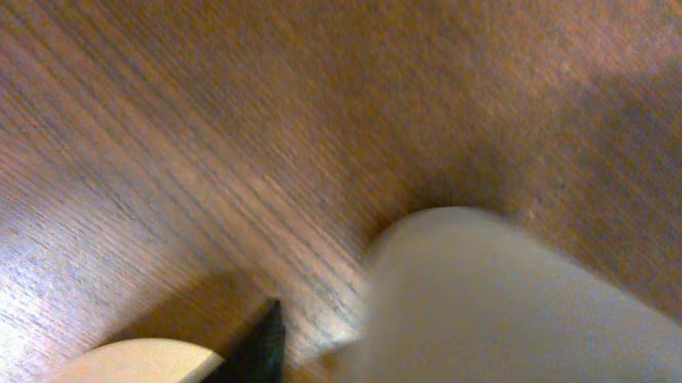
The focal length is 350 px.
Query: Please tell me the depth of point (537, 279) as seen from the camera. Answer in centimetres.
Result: approximately 12.0cm
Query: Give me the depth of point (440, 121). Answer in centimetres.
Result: approximately 11.9cm
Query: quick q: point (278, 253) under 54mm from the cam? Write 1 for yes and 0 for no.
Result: 0
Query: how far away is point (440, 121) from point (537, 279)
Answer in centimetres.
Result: approximately 6.5cm
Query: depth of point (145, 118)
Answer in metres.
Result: approximately 0.116m
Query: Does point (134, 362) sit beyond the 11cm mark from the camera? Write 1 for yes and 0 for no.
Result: 1
